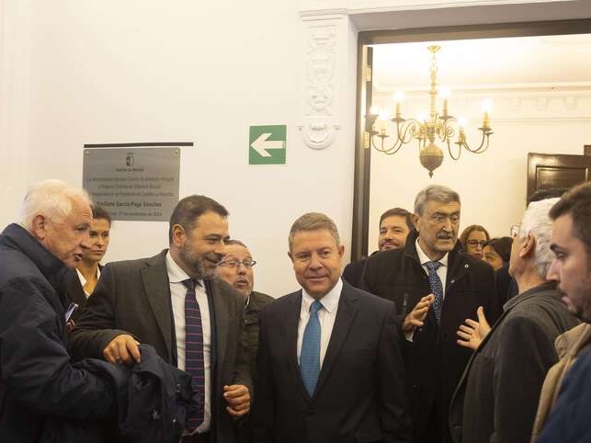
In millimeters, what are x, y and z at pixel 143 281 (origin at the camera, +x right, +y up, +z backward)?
(-584, -234, -2632)

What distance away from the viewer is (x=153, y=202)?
14.2ft

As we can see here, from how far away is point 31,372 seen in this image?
2.06 meters

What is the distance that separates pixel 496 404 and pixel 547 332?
25 cm

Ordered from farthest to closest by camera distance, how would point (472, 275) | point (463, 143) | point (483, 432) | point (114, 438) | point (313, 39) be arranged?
point (463, 143) > point (313, 39) > point (472, 275) > point (114, 438) > point (483, 432)

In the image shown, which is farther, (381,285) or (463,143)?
(463,143)

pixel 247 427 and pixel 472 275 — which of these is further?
pixel 472 275

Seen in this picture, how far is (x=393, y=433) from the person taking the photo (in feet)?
8.64

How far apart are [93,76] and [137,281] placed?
232 cm

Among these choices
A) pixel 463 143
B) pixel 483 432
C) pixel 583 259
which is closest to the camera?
pixel 583 259

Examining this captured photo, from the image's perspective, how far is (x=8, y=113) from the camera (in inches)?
176

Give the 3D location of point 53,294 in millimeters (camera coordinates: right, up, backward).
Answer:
(-803, -245, -2274)

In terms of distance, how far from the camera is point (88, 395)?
216cm

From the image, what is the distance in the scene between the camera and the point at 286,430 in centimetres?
268

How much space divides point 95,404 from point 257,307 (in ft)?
3.75

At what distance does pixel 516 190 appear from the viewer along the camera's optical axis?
9.10 meters

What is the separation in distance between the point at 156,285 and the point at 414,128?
5657mm

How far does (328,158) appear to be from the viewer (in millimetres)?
4051

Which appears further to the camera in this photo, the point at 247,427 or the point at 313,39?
the point at 313,39

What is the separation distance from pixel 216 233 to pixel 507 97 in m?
7.39

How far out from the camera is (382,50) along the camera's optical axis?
7.83 m

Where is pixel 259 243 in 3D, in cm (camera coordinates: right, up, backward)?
(-22, -13, -415)

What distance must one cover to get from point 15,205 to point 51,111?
26.1 inches
